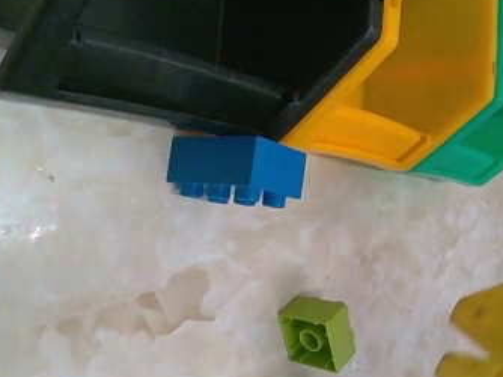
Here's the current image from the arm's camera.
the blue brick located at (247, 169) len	0.056 m.
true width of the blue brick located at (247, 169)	0.025 m.
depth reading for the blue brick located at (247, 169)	0.221 m.
